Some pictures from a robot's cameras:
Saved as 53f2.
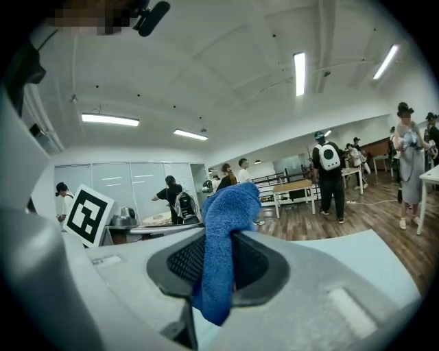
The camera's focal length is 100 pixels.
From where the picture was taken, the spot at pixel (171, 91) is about 198 centimetres away.
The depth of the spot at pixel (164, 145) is 331 centimetres.
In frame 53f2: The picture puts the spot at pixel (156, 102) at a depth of 209 centimetres.
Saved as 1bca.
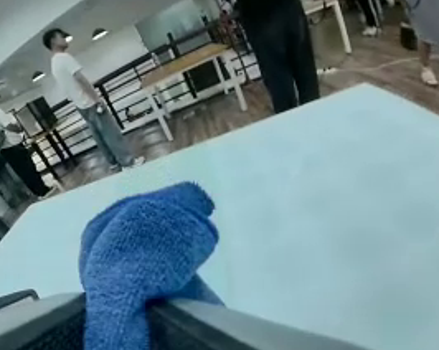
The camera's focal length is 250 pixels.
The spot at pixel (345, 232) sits 34 centimetres from the camera.
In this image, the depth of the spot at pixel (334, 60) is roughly 323 centimetres.
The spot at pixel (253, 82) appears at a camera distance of 358 centimetres.
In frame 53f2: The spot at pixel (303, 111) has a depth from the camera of 251 centimetres.
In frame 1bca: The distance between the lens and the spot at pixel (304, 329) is 25 centimetres.
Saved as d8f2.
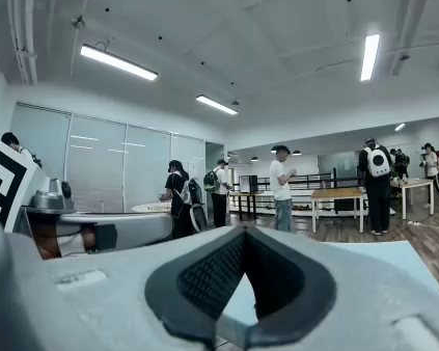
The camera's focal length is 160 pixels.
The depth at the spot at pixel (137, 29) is 188 centimetres.
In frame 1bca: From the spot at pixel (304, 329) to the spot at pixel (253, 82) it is 366 centimetres.
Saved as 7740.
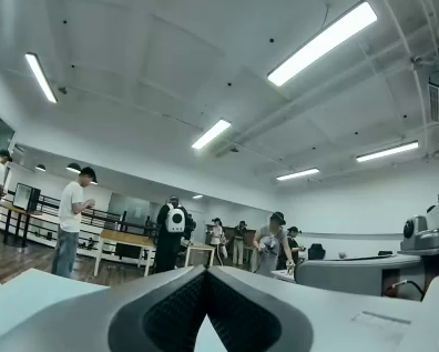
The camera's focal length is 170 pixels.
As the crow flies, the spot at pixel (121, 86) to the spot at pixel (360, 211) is 648 centimetres.
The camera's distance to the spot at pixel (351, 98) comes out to 233 centimetres.
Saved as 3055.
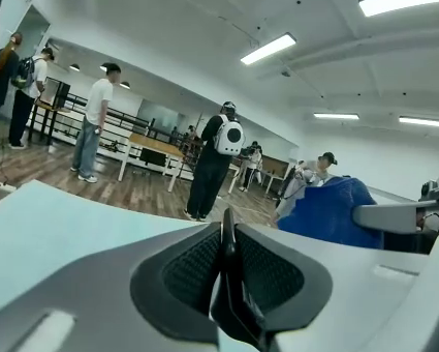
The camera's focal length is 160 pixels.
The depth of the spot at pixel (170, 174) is 379 centimetres.
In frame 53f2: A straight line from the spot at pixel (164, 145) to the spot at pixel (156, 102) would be 151 centimetres long.
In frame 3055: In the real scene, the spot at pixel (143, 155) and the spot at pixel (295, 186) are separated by 349 centimetres, point to point.
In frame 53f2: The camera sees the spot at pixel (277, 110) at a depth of 297 centimetres.
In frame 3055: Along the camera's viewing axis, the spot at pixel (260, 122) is 435 centimetres out.
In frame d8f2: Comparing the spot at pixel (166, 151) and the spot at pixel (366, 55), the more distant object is the spot at pixel (166, 151).
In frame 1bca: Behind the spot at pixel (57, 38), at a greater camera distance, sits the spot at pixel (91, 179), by 87 centimetres.
